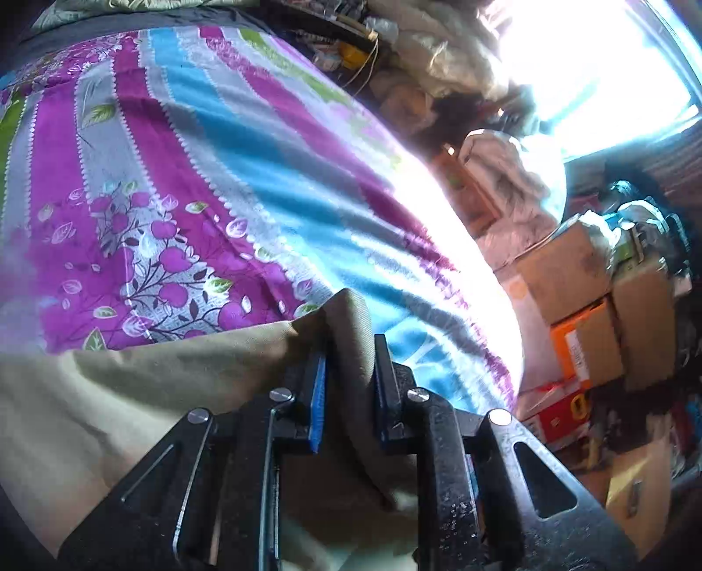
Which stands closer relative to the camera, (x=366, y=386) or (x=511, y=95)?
(x=366, y=386)

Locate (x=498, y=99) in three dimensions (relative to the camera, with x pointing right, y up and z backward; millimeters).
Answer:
(735, 886, -948)

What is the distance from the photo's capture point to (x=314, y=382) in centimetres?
8.2

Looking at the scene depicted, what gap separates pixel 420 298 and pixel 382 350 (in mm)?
141

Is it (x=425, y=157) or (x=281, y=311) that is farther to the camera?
(x=425, y=157)

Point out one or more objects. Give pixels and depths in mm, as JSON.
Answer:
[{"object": "bedspread", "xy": [198, 167], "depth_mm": 157}, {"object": "pants", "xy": [132, 387], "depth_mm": 75}]

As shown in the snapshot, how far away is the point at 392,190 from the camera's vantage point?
299mm

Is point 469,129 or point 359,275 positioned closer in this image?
point 359,275

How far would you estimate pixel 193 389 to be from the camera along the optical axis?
0.296ft

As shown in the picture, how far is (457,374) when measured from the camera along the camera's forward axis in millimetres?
223

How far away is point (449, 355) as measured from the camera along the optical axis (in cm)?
22.7

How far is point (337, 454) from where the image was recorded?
0.339ft

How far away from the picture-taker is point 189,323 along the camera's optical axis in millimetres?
108

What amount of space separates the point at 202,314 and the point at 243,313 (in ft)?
0.072

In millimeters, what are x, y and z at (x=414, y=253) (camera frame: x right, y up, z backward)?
(66, 26, -263)

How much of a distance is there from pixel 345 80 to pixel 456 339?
137.3 centimetres

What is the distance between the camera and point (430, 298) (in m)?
0.242

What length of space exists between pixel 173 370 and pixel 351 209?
0.190 metres
